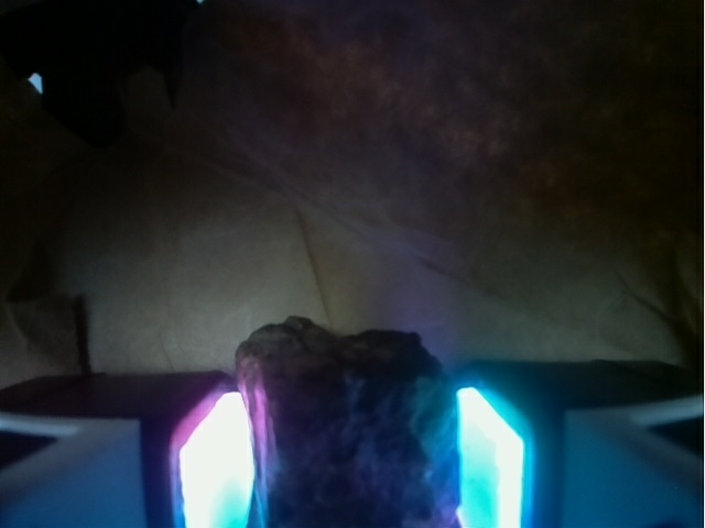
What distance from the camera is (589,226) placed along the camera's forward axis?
6.9 cm

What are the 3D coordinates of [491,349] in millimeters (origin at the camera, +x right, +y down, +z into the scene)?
(30, 15, 69)

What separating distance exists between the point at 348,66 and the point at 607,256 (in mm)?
63

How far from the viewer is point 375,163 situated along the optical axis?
2.78 inches

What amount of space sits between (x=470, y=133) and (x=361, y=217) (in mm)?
27

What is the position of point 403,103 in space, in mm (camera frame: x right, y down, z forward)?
(13, -32, 70)

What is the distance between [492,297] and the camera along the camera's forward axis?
0.227ft

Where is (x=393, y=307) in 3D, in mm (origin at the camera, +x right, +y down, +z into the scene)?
(11, 7, 70)

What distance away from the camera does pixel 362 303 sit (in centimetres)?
7.0

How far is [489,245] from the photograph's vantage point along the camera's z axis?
0.222 feet

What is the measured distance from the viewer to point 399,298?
0.070 metres

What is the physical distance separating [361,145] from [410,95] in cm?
1.3

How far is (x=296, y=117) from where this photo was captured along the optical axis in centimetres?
7.1

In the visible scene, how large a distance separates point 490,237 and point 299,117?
44mm

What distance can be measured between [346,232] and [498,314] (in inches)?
1.31

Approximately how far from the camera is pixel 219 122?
0.238 feet

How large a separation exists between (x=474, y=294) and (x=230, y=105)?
0.200 ft

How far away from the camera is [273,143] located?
72 millimetres
